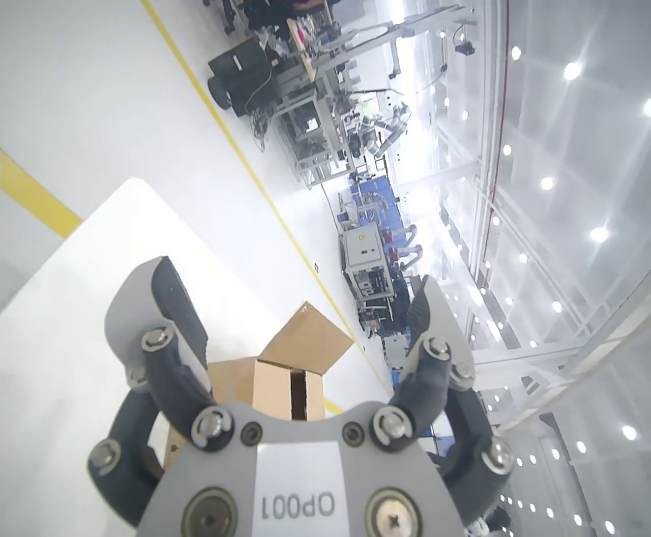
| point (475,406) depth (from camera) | 0.075 m |
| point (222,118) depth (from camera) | 1.978 m |
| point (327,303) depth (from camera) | 3.583 m |
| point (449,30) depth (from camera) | 3.684 m |
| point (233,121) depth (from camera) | 2.142 m |
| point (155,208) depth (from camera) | 0.462 m |
